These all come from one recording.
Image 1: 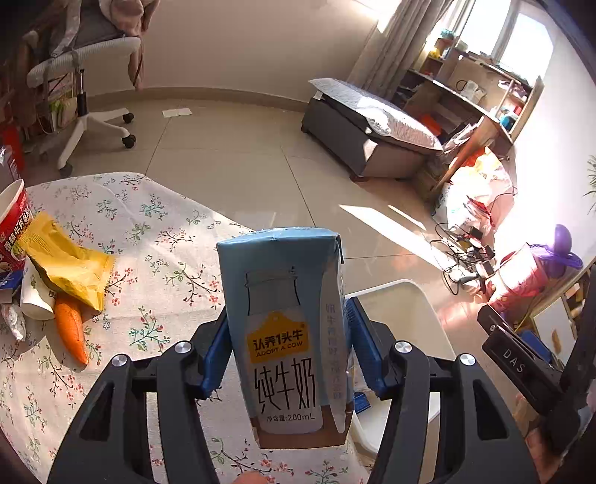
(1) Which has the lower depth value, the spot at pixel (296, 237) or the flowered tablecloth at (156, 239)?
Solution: spot at pixel (296, 237)
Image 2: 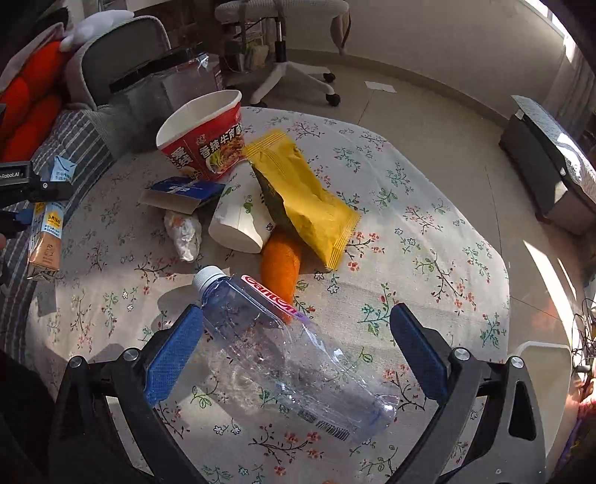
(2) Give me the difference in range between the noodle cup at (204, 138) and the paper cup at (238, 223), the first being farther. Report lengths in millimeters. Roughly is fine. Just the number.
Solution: 32
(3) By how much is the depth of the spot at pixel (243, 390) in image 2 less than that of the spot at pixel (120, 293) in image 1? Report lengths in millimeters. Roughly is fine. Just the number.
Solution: 39
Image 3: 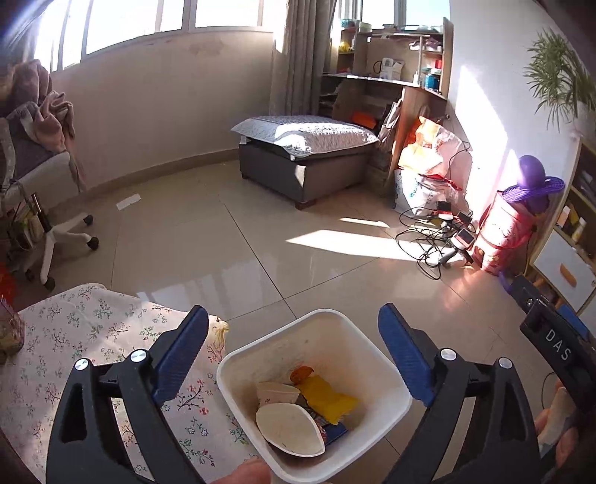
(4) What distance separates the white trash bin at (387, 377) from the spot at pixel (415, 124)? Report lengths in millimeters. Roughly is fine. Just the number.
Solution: 1211
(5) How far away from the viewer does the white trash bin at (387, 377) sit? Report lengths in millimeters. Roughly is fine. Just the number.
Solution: 283
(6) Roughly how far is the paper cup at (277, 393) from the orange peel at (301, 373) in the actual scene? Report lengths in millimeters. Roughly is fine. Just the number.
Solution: 92
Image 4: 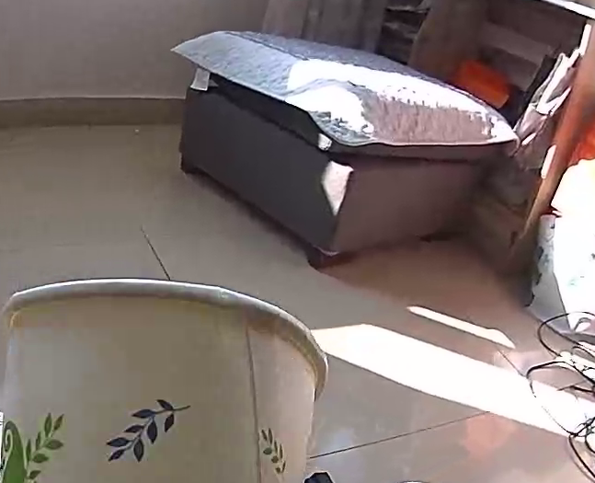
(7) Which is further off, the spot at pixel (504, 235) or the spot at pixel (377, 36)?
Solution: spot at pixel (377, 36)
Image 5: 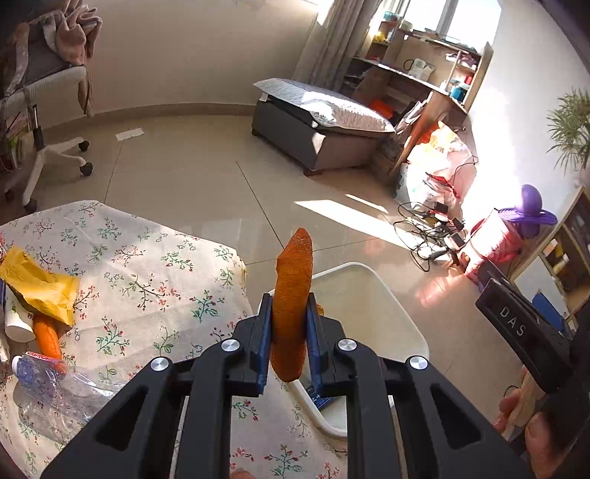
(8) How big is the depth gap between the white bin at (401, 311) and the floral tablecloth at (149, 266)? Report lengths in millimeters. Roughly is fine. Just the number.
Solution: 70
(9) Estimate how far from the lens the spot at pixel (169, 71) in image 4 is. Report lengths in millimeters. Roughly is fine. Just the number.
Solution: 1725
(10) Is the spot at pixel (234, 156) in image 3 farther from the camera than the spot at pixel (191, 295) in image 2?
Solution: Yes
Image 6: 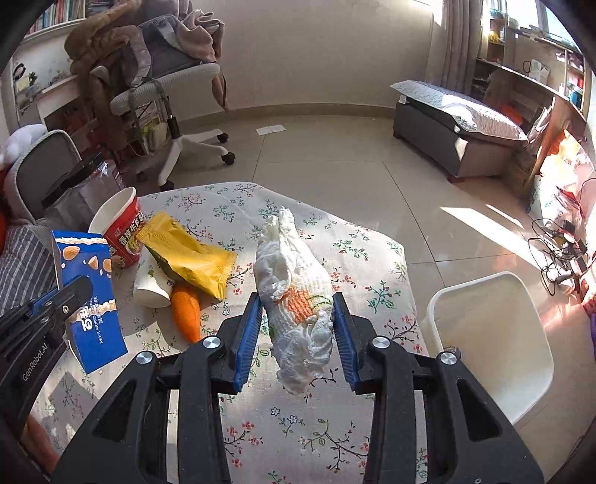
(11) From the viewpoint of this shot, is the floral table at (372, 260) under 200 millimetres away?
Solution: No
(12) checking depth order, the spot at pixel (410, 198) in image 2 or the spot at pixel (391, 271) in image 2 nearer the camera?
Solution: spot at pixel (391, 271) in image 2
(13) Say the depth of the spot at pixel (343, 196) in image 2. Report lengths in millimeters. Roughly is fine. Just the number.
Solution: 252
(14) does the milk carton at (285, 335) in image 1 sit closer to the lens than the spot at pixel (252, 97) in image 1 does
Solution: Yes
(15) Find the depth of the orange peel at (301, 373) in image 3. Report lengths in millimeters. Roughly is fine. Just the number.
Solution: 437
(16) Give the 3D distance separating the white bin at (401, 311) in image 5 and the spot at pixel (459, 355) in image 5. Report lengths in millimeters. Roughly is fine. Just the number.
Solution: 576
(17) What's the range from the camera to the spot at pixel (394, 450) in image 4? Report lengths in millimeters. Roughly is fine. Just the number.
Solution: 758
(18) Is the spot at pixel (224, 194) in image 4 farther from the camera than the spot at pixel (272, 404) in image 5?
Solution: Yes
